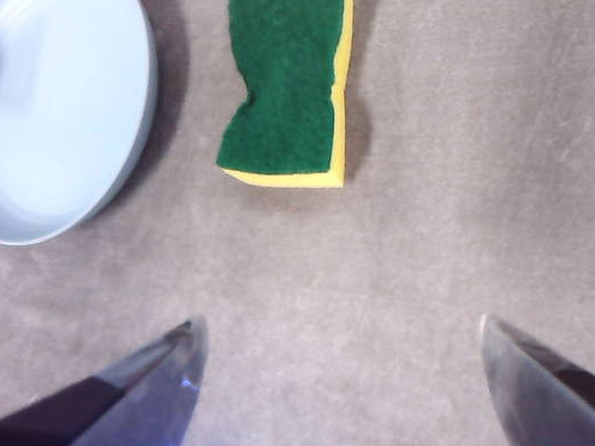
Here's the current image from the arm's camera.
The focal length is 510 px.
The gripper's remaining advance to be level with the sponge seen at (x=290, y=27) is 6.4 inches.
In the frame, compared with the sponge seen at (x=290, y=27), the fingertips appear lower.
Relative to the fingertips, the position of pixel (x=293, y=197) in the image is higher.
